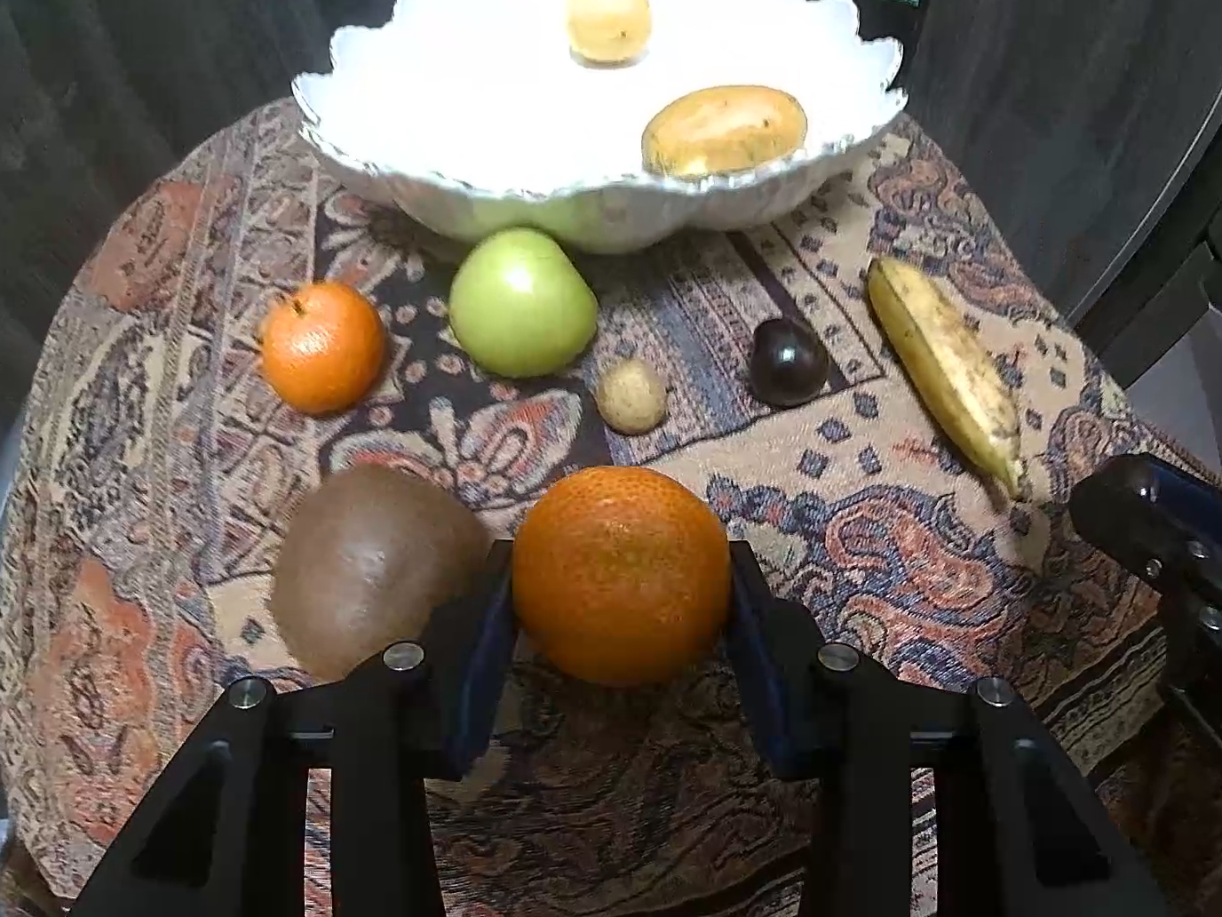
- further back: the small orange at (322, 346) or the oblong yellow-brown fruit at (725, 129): The oblong yellow-brown fruit
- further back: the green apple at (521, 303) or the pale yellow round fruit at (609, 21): The pale yellow round fruit
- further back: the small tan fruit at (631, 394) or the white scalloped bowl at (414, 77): The white scalloped bowl
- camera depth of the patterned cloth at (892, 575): 15.0 centimeters
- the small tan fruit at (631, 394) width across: 2.2 centimeters
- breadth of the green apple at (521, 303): 4.3 centimeters
